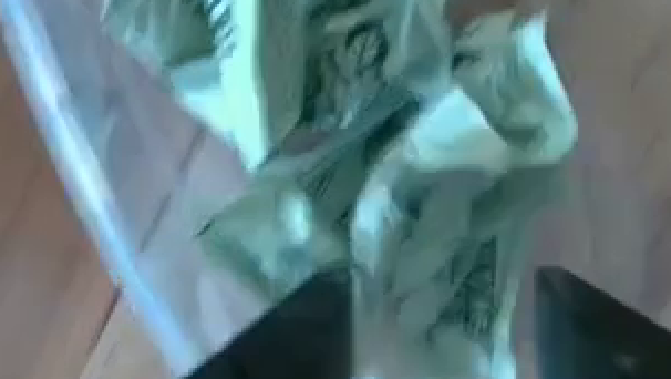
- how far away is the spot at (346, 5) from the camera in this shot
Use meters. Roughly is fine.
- approximately 0.13 m
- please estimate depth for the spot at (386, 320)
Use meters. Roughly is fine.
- approximately 0.14 m
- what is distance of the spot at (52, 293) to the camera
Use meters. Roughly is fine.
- approximately 0.15 m
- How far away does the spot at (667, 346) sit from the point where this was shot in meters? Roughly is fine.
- approximately 0.08 m
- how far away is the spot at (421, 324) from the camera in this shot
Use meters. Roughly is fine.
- approximately 0.15 m
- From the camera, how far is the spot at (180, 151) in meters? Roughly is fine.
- approximately 0.15 m
